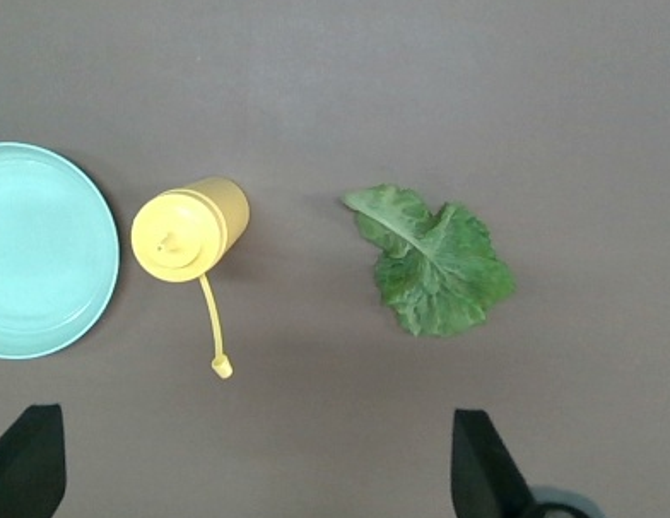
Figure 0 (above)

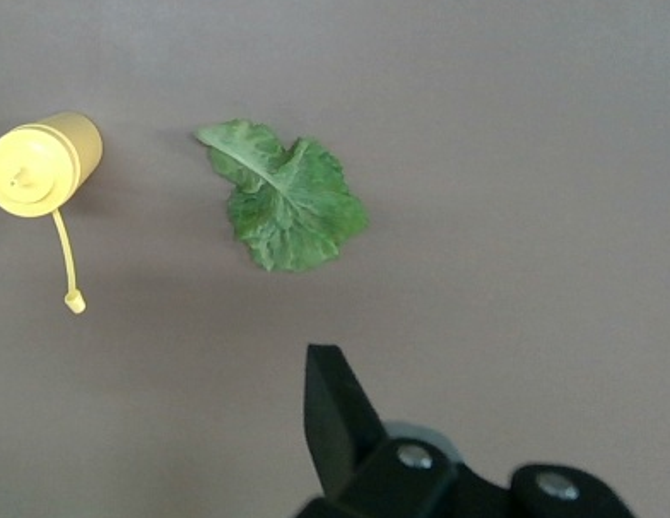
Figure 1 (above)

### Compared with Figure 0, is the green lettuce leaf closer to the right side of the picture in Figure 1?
No

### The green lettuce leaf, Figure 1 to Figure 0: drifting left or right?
Right

